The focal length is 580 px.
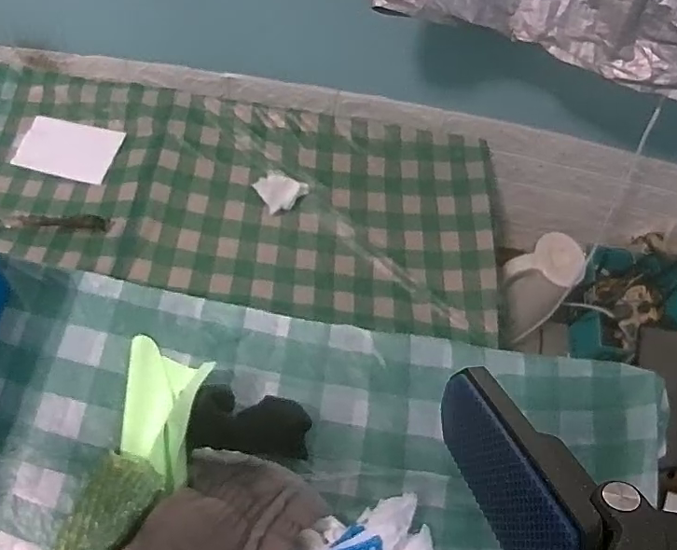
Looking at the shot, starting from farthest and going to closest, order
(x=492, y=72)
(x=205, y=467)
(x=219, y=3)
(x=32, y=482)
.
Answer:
(x=492, y=72), (x=219, y=3), (x=32, y=482), (x=205, y=467)

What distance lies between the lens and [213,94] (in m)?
0.98

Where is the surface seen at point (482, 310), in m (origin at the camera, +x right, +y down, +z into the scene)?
(0.224, 0.058, 0.869)

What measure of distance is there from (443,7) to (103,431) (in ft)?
2.09

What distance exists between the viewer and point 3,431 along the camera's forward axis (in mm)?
367

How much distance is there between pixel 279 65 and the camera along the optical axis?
36.92 inches

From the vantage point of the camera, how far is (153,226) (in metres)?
0.84

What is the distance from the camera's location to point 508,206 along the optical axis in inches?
46.76

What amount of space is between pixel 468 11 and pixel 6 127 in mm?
821

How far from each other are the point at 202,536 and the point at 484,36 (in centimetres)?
81.3

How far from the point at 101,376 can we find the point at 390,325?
1.644 ft

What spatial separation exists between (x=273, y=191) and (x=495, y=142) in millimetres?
438

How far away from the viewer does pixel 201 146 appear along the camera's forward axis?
0.93 meters

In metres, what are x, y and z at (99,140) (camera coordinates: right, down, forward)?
(-0.410, -0.232, 0.913)

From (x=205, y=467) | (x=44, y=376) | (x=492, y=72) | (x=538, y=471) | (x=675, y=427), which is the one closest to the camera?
(x=538, y=471)

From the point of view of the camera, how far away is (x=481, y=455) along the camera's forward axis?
103 millimetres

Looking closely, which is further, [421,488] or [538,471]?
[421,488]

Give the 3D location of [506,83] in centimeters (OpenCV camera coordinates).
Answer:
(30.0, -31.4, 92.1)

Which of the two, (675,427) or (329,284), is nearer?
(329,284)

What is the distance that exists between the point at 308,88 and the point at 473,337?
0.51 meters

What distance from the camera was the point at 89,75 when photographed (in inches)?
37.78

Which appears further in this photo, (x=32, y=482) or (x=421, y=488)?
(x=421, y=488)

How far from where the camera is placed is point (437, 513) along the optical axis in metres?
0.41
